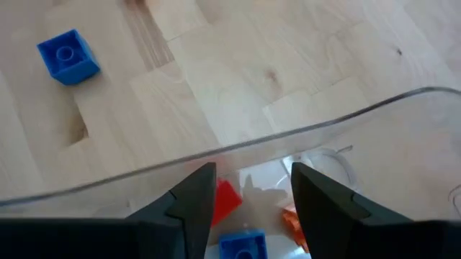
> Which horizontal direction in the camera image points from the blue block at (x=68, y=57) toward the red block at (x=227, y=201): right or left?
right
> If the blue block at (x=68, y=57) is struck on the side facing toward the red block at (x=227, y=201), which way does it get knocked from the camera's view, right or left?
left
